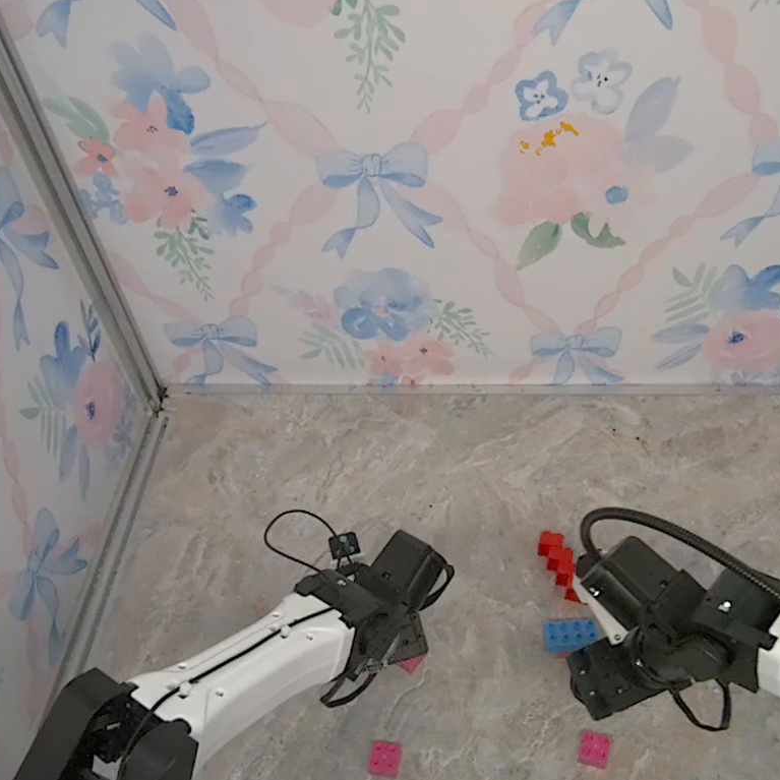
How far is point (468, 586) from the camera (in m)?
1.007
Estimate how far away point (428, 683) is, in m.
0.924
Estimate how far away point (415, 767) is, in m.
0.861
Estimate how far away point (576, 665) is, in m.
0.727
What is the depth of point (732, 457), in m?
1.148
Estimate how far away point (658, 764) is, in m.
0.866
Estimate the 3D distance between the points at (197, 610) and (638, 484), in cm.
63.5
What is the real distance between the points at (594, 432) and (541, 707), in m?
0.453
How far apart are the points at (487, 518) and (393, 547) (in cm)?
37.3
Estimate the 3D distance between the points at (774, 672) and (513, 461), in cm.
65.1
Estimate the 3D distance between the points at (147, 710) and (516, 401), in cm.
84.6
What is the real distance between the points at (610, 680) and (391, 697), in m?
0.314
